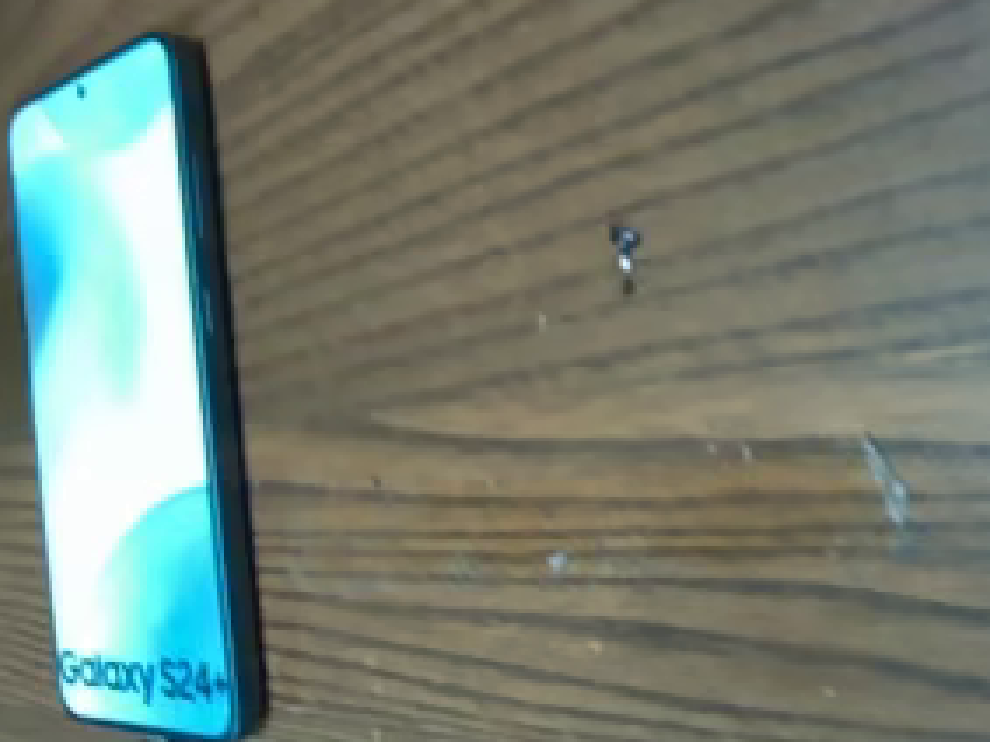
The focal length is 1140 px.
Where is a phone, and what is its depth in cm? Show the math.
Position in the image: (113, 173)
Opposite edges: (103, 61), (164, 734)
Apparent size = √((164 − 103)² + (734 − 61)²) = 676 px
Physical size ≈ 15.7 cm
Depth = focal length × physical size ÷ apparent size = 1140 × 15.7 ÷ 676 = 26.5 cm
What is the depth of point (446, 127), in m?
0.210
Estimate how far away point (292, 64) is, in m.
0.236
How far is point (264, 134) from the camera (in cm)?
24.3
